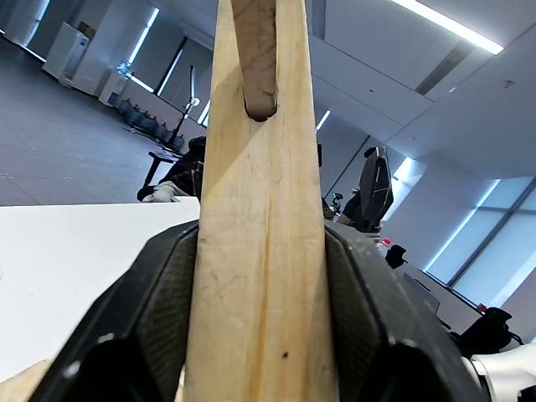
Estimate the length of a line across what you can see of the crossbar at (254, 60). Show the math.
True size ≈ 1.1 cm
Edges: (239, 61), (275, 60)
Apparent size = √((275 - 239)² + (61 - 60)²) = 36 px
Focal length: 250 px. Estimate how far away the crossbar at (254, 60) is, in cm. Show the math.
Distance = focal length × true size / apparent size = 250 × 1.1 / 36 = 7.6 cm
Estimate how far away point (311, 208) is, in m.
0.080
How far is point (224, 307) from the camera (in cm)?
7.0
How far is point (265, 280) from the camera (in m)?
0.072
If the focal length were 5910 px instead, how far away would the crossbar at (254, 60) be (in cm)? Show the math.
Distance = focal length × true size / apparent size = 5910 × 1.1 / 36 = 180.6 cm
